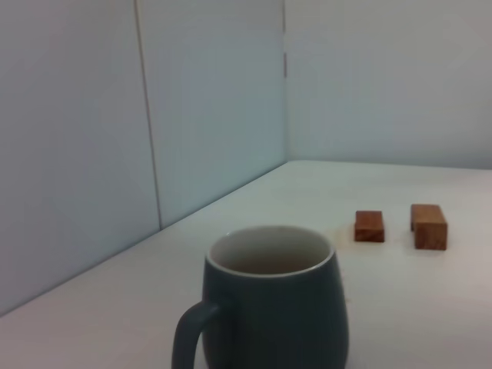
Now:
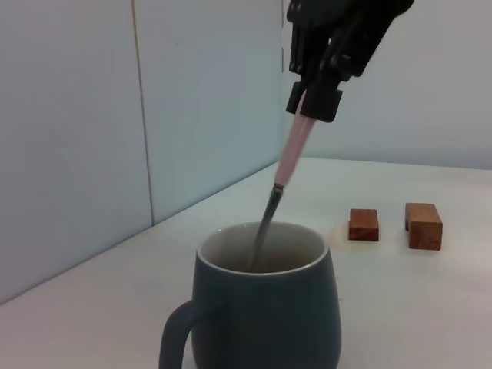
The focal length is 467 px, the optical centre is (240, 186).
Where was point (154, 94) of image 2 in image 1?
[160, 100]
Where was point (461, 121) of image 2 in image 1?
[465, 121]
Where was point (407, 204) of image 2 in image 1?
[413, 206]
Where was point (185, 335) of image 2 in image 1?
[196, 336]
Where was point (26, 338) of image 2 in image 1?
[40, 342]
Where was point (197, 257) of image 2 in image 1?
[206, 261]
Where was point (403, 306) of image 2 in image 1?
[410, 306]
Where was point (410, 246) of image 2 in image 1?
[416, 246]
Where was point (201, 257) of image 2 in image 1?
[210, 260]
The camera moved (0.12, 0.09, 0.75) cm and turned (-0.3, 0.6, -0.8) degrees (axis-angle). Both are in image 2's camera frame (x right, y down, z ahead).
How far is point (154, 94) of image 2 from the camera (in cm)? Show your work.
In image 1: (160, 100)
Lens distortion: small
Without the rotation = (160, 100) rotated by (0.3, -0.6, 0.8) degrees = (156, 96)
Disparity in x = 156 - 154 = 2 px, too small to triangulate
Depth ≈ 53.7 cm
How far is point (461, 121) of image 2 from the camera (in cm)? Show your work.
In image 1: (465, 121)
Lens distortion: small
Without the rotation = (465, 121) rotated by (0.3, -0.6, 0.8) degrees = (460, 122)
Disparity in x = 460 - 461 = -1 px, too small to triangulate
Depth ≈ 74.0 cm
